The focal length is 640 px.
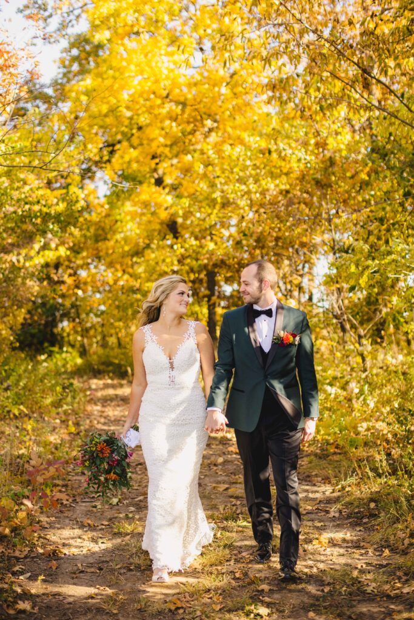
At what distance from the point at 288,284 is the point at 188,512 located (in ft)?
19.5

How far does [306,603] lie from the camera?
422cm

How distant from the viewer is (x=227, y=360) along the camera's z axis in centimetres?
477

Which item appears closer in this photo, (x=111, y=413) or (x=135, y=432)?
(x=135, y=432)

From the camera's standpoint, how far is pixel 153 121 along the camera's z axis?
13602mm

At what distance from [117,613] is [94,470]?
1339 millimetres

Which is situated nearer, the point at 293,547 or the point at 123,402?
the point at 293,547

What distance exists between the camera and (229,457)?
8.98 meters

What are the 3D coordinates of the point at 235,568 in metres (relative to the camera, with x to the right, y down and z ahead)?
(0.22, 1.98, 4.87)

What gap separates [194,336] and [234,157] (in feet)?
19.9

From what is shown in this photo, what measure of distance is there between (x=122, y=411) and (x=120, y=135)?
6.66 meters

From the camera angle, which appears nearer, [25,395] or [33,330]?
[25,395]

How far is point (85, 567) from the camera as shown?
204 inches

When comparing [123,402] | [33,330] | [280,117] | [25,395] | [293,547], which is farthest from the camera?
[33,330]

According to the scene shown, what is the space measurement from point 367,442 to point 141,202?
307 inches

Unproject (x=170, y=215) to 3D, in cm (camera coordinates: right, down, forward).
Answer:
(-81, -208, 1392)

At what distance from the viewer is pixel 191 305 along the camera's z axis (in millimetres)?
15602

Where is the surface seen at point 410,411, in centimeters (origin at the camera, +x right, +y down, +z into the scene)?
(203, 102, 637)

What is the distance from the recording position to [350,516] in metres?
6.06

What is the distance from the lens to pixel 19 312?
11914mm

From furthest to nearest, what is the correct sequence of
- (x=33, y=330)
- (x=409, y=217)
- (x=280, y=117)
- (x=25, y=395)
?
(x=33, y=330), (x=25, y=395), (x=280, y=117), (x=409, y=217)

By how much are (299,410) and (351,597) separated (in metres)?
1.30

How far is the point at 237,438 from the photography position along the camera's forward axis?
4.89m
